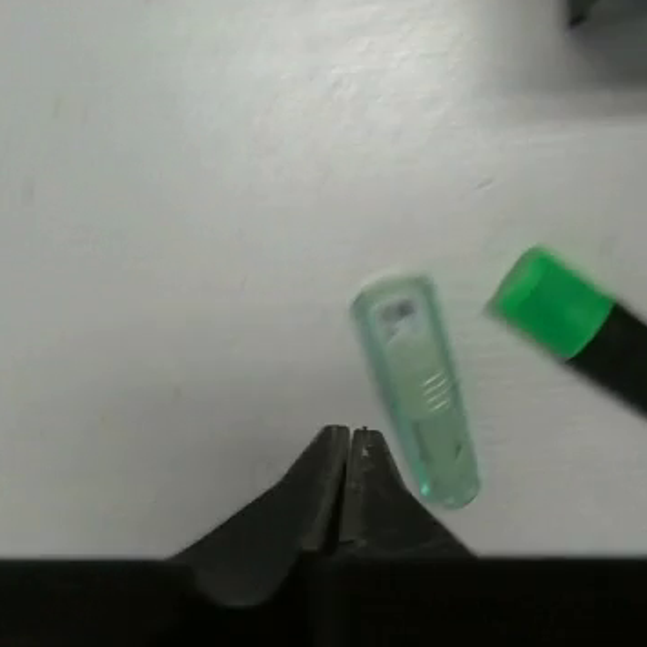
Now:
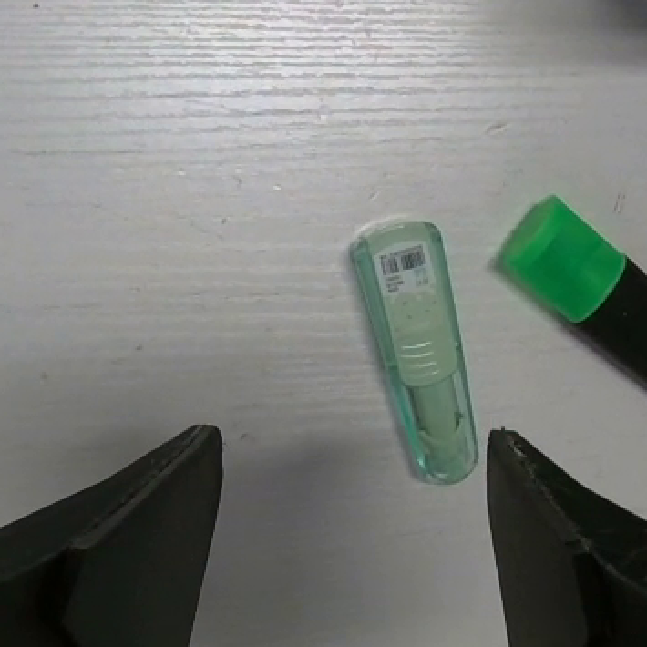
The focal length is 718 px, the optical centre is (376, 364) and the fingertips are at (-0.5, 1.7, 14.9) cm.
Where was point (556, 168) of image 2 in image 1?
[545, 217]
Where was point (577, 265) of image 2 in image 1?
[563, 308]
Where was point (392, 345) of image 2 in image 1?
[393, 385]
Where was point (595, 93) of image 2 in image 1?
[581, 147]
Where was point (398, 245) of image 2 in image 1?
[392, 298]
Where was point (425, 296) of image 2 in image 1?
[417, 342]
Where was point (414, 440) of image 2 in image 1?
[420, 468]
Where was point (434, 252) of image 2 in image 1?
[425, 303]
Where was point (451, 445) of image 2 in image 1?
[453, 473]
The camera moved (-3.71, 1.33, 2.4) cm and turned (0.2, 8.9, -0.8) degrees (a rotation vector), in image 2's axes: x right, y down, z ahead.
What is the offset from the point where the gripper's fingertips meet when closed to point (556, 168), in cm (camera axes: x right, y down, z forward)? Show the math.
In image 1: (545, 217)
Lens distortion: small
Corrected for the turn = (545, 217) rotated by (-0.2, -8.9, 0.8) degrees = (432, 225)
Disparity in x = 432 − 556 = -124 px
Pixels from centre = 432 − 376 = 56 px
Depth = (focal length × move right − pixels from centre × move ahead) ÷ disparity = (718 × (-3.71) − 56 × 2.4) ÷ (-124) = (-2663.78 − 134.4) ÷ (-124) = -2798.18 ÷ (-124) = 22.6 cm
Right of the camera = (x − centre x) × depth ÷ focal length = (556 − 376) × 22.6 ÷ 718 = 5.7 cm
Down from the camera = (y − centre y) × depth ÷ focal length = (168 − 364) × 22.6 ÷ 718 = -6.2 cm
From the fingertips = (right, down, depth) − fingertips = (5.7, -6.2, 22.6) − (-0.5, 1.7, 14.9) = (6.2, -7.9, 7.7) cm
Between the fingers? no
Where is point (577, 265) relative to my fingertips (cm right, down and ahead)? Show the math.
In image 1: (563, 308)
Lens distortion: small
Corrected for the turn = (563, 308) rotated by (-0.2, -8.9, 0.8) degrees = (448, 314)
Disparity in x = 448 − 577 = -129 px
Pixels from centre = 448 − 376 = 72 px
Depth = (focal length × move right − pixels from centre × move ahead) ÷ disparity = (718 × (-3.71) − 72 × 2.4) ÷ (-129) = (-2663.78 − 172.8) ÷ (-129) = -2836.58 ÷ (-129) = 22.0 cm
Right of the camera = (x − centre x) × depth ÷ focal length = (577 − 376) × 22.0 ÷ 718 = 6.2 cm
Down from the camera = (y − centre y) × depth ÷ focal length = (265 − 364) × 22.0 ÷ 718 = -3.0 cm
From the fingertips = (right, down, depth) − fingertips = (6.2, -3.0, 22.0) − (-0.5, 1.7, 14.9) = (6.7, -4.7, 7.1) cm
Between the fingers? no
